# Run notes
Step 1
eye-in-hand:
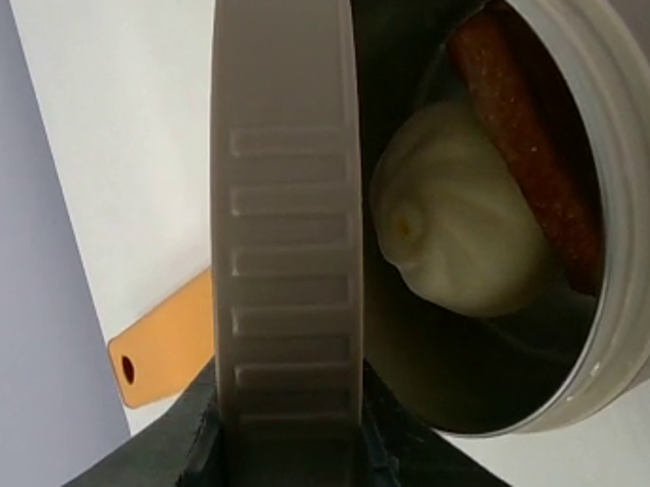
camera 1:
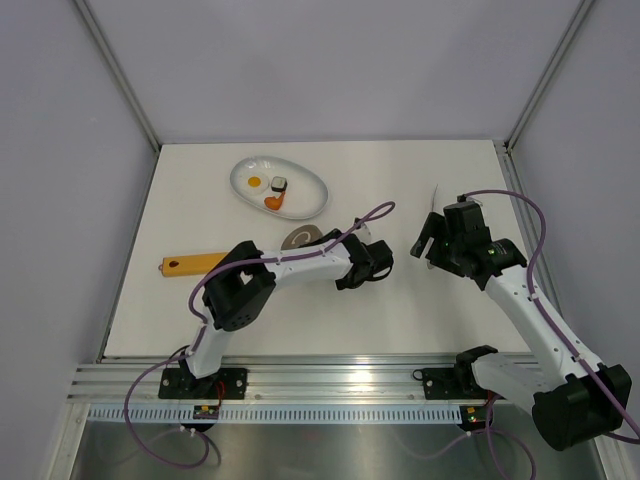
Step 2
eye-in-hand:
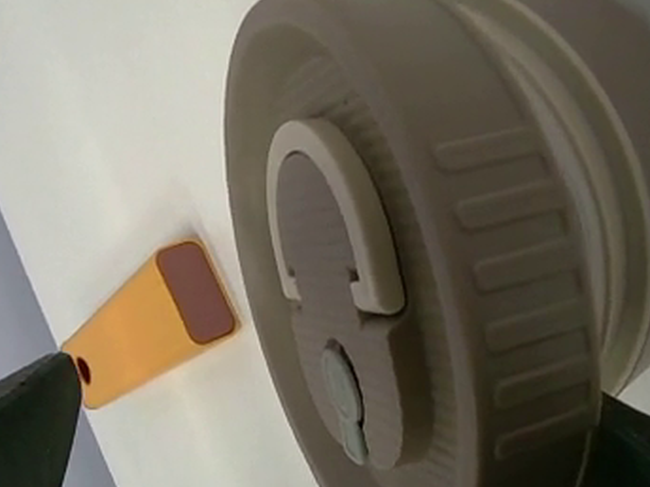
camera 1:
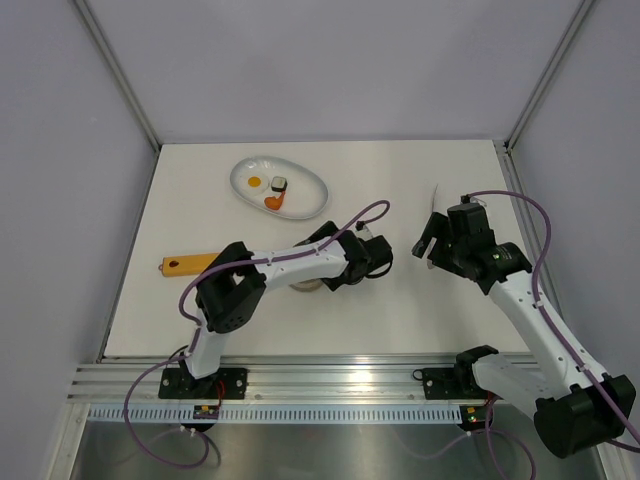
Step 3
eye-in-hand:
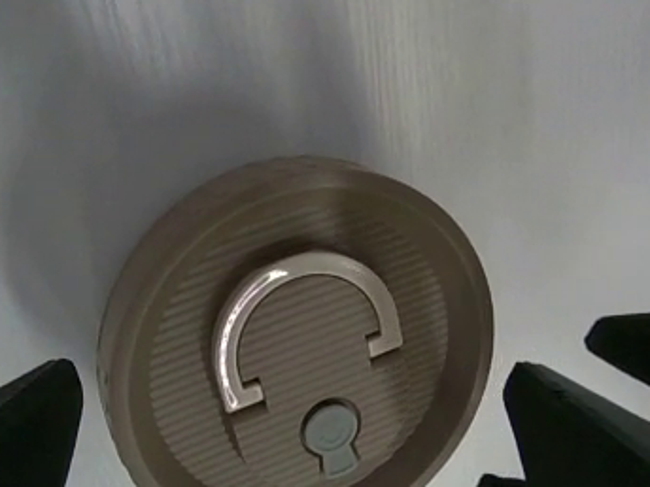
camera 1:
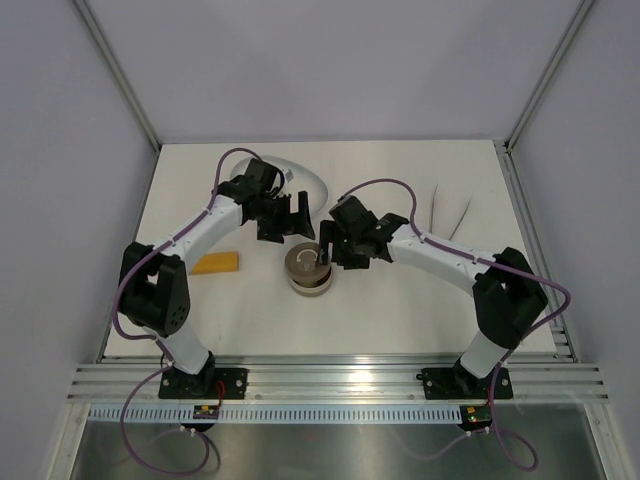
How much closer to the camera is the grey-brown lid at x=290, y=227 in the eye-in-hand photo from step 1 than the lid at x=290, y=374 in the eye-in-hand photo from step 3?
102 millimeters.

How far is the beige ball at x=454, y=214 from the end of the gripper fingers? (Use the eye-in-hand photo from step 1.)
60 millimeters.

